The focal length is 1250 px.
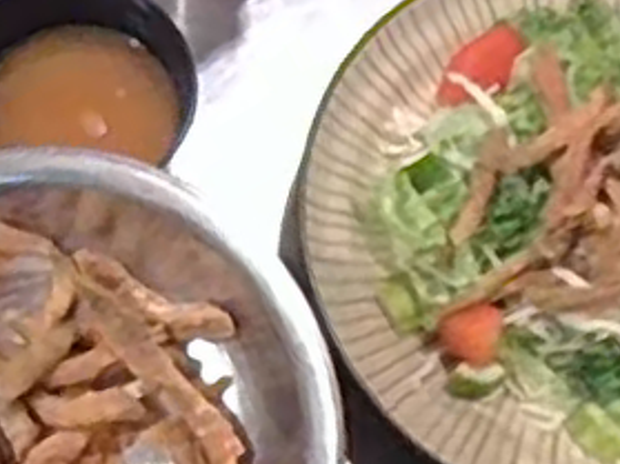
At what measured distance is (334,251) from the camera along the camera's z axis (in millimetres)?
508

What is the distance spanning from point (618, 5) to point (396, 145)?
0.117m

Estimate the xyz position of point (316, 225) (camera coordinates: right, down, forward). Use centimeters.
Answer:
(0.2, -0.2, 50.7)

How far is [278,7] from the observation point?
0.580m

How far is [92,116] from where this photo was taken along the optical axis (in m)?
0.507

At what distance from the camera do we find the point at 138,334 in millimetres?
367

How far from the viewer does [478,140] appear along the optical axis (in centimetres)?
51.9

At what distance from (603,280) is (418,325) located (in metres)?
0.073

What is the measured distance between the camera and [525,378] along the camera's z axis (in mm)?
503

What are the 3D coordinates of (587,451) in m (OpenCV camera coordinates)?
(0.107, 0.086, 0.497)

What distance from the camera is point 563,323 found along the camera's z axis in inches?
19.43

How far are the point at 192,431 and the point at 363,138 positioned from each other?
0.202 m

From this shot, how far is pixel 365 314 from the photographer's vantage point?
19.78 inches

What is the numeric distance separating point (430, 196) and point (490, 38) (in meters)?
0.084

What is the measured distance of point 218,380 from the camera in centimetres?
38.4

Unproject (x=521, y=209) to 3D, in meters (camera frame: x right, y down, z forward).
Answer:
(0.079, -0.008, 0.493)
